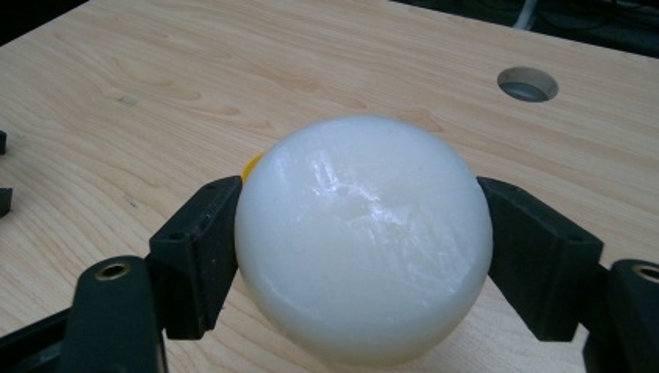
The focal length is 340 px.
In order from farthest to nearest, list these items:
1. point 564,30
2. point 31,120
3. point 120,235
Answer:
point 564,30
point 31,120
point 120,235

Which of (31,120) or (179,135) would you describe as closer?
(179,135)

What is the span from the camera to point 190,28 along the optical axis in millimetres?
398

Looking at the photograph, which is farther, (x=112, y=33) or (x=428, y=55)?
(x=112, y=33)

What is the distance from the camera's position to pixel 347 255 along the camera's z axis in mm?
72

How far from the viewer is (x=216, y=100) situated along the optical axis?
1.034ft

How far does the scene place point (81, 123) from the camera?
1.023 feet

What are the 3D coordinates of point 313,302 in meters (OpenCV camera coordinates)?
(-0.003, 0.024, 0.071)

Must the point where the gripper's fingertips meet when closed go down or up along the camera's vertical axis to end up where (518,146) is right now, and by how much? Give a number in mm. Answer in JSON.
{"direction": "up", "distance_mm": 37}

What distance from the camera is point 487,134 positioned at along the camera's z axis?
0.873 ft

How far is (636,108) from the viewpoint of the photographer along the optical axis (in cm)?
27.2

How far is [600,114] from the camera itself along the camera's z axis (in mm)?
271

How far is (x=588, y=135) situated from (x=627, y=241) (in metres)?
0.091

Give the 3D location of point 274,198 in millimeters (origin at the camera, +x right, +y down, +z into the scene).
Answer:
(-13, 3, 79)

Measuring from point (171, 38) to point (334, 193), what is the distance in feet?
1.316

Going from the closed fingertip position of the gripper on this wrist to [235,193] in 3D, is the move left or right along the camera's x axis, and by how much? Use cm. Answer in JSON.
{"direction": "left", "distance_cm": 3.3}

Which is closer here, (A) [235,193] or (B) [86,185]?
(A) [235,193]

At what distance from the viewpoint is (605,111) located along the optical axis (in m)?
0.273

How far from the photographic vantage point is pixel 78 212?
0.251 m

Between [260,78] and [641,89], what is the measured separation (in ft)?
1.101

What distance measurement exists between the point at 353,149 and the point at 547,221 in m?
0.046

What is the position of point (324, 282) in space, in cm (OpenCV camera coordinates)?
(-0.1, 2.0, 7.1)

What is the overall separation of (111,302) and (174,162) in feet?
0.781

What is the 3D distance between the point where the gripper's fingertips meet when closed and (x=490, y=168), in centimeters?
17.4

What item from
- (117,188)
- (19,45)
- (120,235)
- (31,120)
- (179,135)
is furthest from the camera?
(19,45)

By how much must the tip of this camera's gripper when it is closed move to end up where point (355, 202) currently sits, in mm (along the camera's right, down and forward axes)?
(-3, -3, -37)
